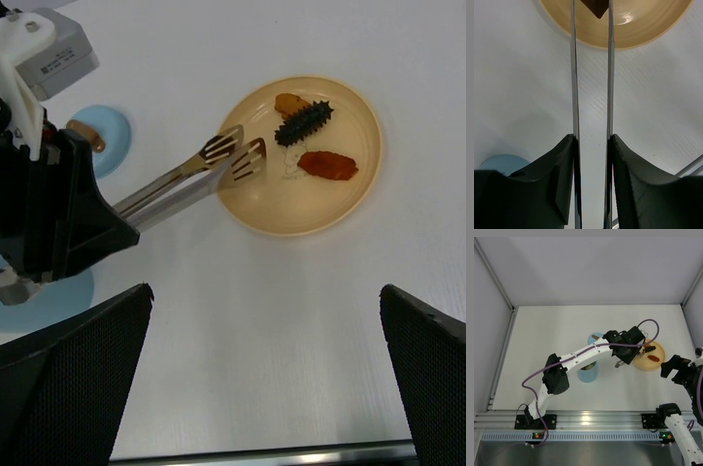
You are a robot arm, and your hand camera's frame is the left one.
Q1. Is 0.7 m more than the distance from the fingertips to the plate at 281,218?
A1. yes

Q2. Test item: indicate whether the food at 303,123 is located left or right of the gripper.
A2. right

